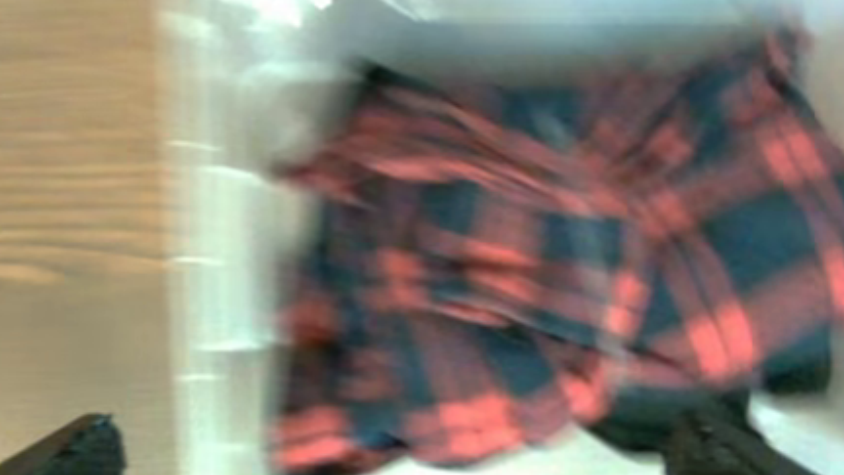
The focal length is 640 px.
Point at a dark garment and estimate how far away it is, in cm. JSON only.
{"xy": [604, 241], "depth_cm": 30.7}
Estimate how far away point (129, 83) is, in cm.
40.9
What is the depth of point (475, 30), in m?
0.358
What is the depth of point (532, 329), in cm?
30.0
